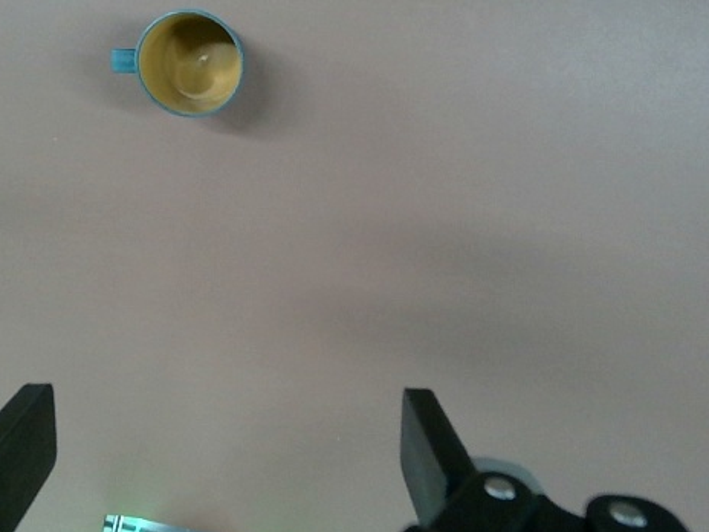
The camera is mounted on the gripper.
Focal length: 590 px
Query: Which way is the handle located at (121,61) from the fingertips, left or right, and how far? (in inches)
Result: left 4.5 inches
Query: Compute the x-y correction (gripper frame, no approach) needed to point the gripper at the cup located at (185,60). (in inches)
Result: left 2.6 inches / up 5.1 inches
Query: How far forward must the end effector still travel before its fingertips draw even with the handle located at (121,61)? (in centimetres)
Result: roughly 35.3 centimetres
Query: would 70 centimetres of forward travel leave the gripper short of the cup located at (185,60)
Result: no
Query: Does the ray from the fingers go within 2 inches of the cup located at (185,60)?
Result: no
